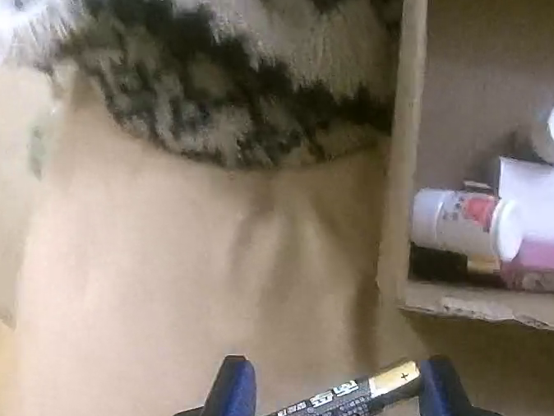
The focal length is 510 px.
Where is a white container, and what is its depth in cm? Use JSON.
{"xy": [472, 223], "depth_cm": 20.1}
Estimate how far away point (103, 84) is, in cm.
25.7
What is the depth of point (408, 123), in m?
0.151
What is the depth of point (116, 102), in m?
0.261
